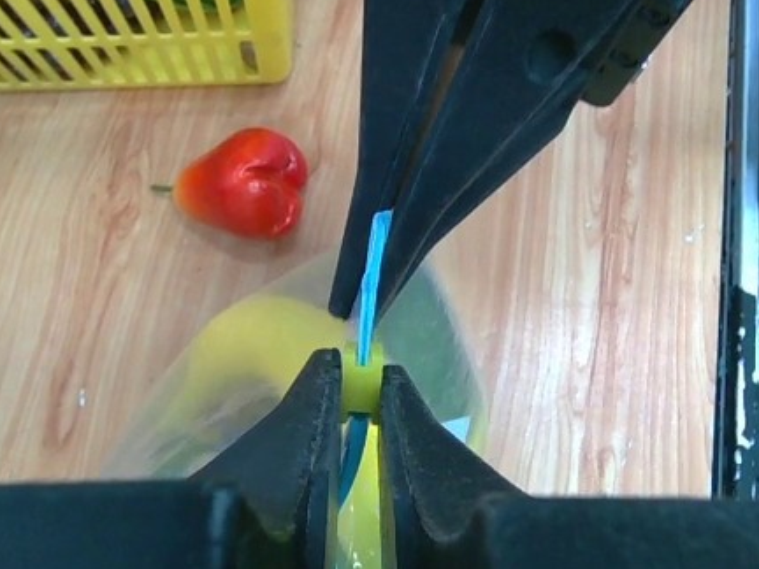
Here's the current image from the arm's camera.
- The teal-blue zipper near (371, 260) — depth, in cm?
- That's 14.4 cm.
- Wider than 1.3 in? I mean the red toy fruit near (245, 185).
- Yes.
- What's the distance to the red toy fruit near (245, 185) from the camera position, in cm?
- Close to 36.8 cm.
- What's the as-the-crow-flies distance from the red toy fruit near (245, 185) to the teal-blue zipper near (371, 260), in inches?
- About 9.4 in.
